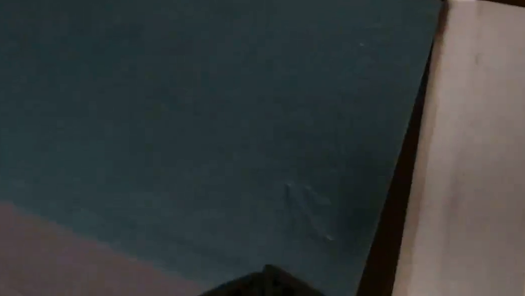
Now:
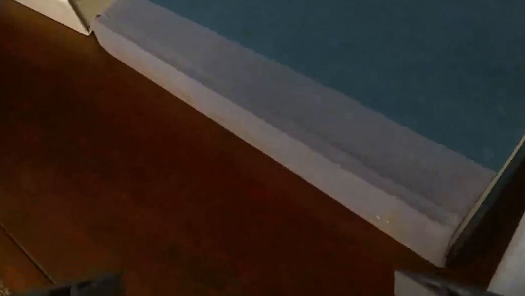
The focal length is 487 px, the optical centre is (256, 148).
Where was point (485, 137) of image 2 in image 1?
[317, 288]
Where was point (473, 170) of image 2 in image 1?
out of view
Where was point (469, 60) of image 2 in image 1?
[278, 163]
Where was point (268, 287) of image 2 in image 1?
out of view
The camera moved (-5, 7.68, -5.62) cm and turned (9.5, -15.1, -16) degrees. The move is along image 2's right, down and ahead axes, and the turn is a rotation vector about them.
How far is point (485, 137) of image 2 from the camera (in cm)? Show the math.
In image 1: (317, 288)
Lens distortion: small
Without the rotation = (317, 288) rotated by (-9.5, 15.1, 16) degrees = (402, 425)
Parallax in y = 425 - 137 = 288 px
Pixels from centre = 425 - 148 = 277 px
Depth = (focal length * move down - pixels from centre * move ahead) / parallax = (487 * 7.68 - 277 * (-5.62)) / 288 = (3740.16 - (-1556.74)) / 288 = 5296.9 / 288 = 18.4 cm
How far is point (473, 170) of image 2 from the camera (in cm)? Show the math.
In image 1: out of view, so can't triangulate
Depth ~ 17.7 cm
